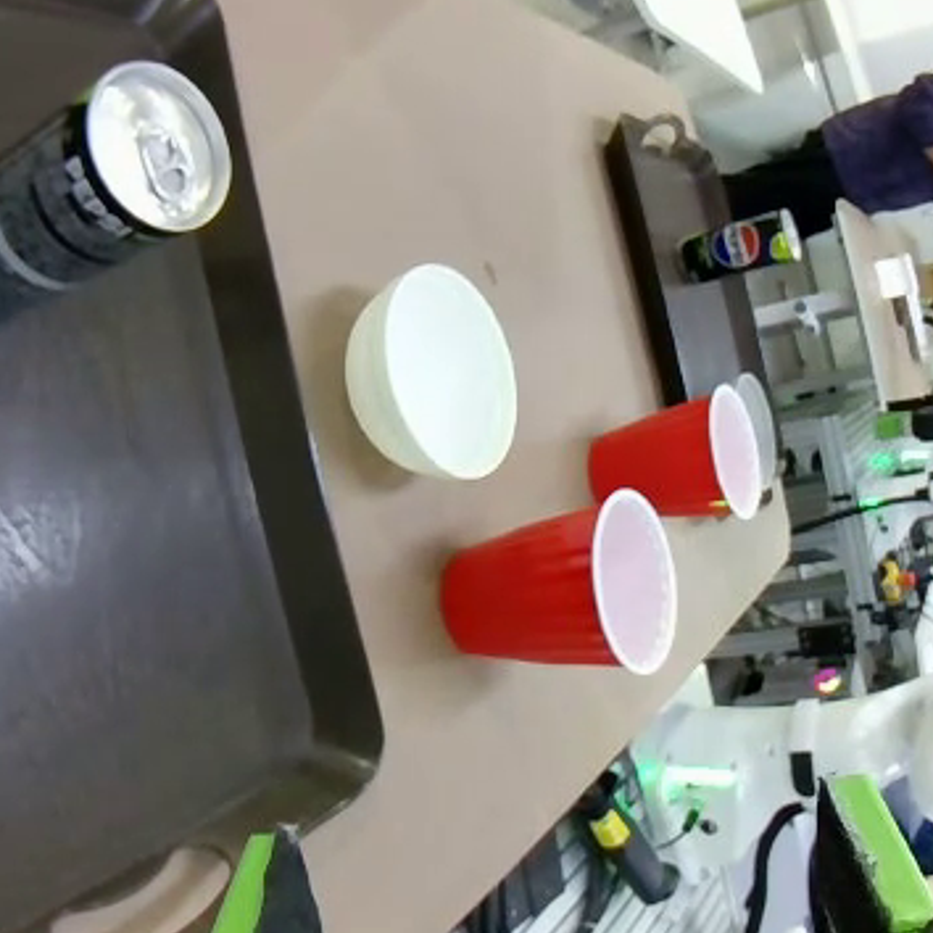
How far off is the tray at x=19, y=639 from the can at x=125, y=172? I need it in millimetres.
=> 169
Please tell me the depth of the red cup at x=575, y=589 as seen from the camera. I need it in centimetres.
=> 45.6
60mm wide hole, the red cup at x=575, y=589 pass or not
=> nope
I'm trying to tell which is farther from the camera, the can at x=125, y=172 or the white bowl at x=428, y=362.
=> white bowl
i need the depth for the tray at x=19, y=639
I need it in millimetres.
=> 299
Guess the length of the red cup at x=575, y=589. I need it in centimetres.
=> 13.1
